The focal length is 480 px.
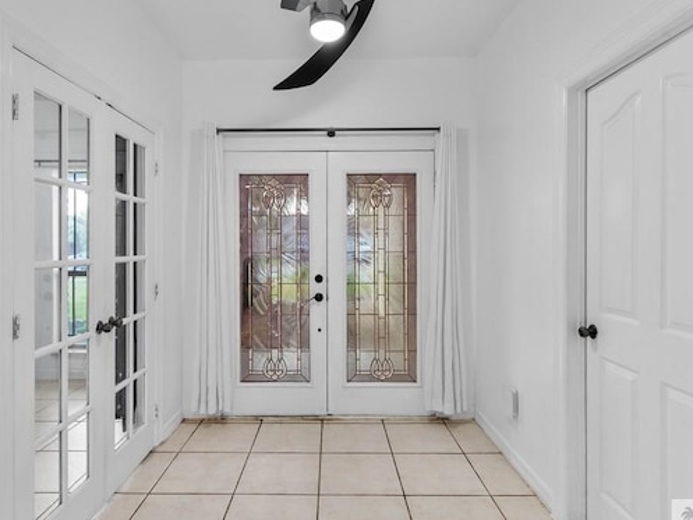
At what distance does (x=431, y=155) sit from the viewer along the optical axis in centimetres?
355

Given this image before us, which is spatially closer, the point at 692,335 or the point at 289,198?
the point at 692,335

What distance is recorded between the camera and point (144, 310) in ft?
9.32

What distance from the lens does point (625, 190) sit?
6.31 feet

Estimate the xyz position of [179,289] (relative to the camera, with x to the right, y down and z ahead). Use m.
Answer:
(-1.21, 0.21, 3.41)

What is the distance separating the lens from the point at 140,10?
106 inches

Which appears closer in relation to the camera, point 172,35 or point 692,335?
point 692,335

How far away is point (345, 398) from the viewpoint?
11.8 ft

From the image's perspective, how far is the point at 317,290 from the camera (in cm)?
358

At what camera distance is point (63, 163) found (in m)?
1.97

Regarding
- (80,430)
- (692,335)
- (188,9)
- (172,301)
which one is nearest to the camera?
(692,335)

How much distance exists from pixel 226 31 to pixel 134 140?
3.21 feet

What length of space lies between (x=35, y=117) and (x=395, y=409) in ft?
9.56

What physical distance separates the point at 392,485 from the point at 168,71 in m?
2.93

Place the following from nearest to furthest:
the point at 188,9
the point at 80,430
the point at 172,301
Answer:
the point at 80,430 < the point at 188,9 < the point at 172,301

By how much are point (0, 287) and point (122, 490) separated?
142 cm

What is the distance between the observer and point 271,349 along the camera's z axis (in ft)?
11.9

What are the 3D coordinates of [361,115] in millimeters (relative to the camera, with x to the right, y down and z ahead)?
(110, -1073, 3520)

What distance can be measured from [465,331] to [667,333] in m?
1.86

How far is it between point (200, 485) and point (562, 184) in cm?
237

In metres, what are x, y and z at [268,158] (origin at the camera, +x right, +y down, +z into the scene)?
(-0.59, -0.76, 3.53)

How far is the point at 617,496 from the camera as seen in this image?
6.61 ft

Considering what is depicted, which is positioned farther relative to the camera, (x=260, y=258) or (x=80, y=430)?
(x=260, y=258)
